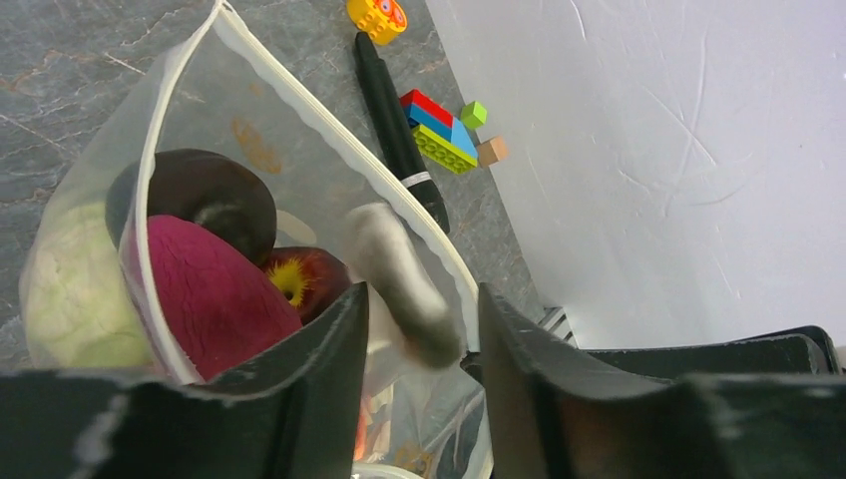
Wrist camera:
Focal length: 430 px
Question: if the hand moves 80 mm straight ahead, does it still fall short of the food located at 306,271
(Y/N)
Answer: N

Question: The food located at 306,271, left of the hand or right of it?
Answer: left

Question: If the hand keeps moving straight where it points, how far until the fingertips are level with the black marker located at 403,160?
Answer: 273 mm

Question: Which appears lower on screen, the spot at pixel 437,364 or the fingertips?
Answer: the spot at pixel 437,364

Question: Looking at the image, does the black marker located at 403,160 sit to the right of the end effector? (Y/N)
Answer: N

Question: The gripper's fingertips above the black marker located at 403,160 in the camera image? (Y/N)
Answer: N

